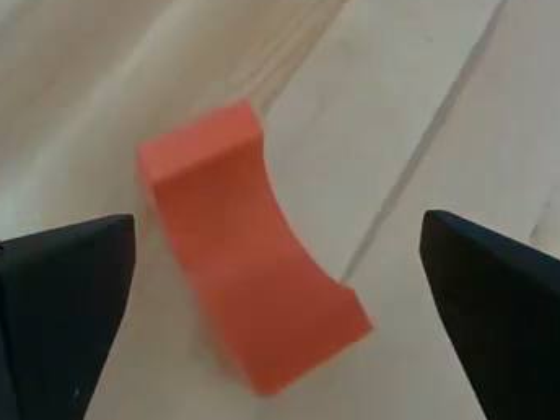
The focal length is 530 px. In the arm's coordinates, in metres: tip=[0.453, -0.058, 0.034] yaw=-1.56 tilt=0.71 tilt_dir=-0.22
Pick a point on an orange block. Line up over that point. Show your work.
Orange block: pixel (249, 272)
Going straight down, the gripper lands at: (255, 251)
Gap right in the picture ≈ -0.001 m
Gap up in the picture ≈ -0.005 m
Picture right, in the arm's axes = (cos(yaw), sin(yaw)) = (cos(-1.56), sin(-1.56)) = (0.011, -1.000)
Picture up, in the arm's axes = (-sin(yaw), cos(yaw)) = (1.000, 0.011)
Move = gap right × picture right + gap up × picture up = -0.001 × (0.011, -1.000) + (-0.005) × (1.000, 0.011) = (-0.005, 0.001) m
New position = tip + move = (0.453, -0.058) + (-0.005, 0.001) = (0.448, -0.057) m
Length of the move = √((-0.005)² + 0.001²) = 0.005 m
Lined up already (within 0.02 m)? 0.005 < 0.02, so yes
